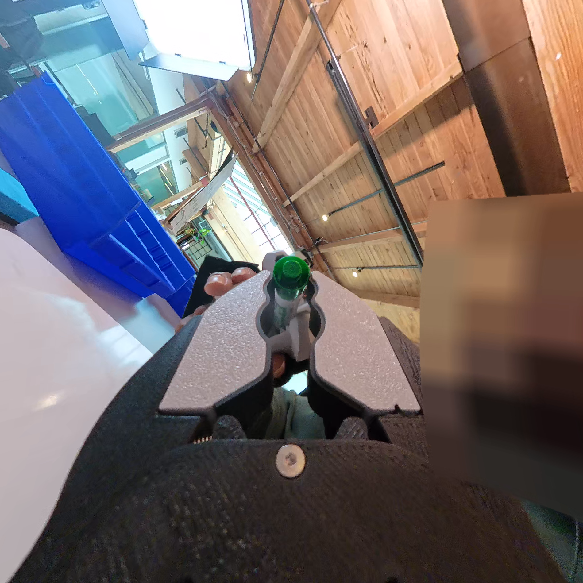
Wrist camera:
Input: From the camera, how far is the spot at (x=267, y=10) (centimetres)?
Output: ~319.7 centimetres
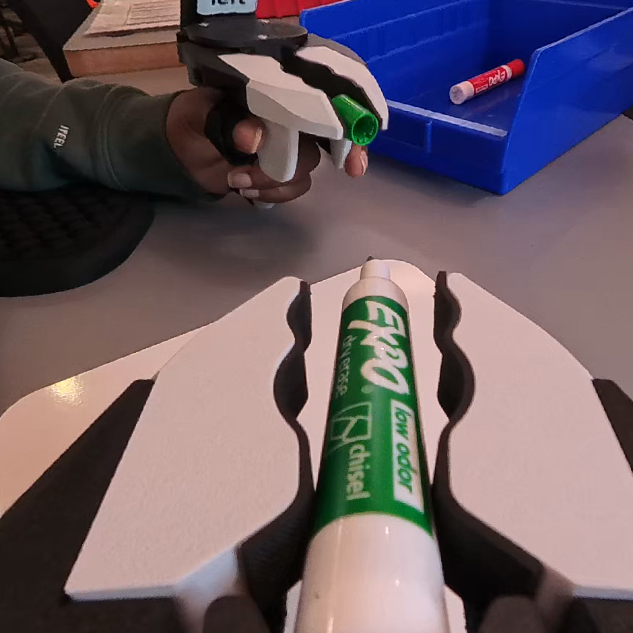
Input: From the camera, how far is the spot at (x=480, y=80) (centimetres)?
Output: ~53.6 centimetres
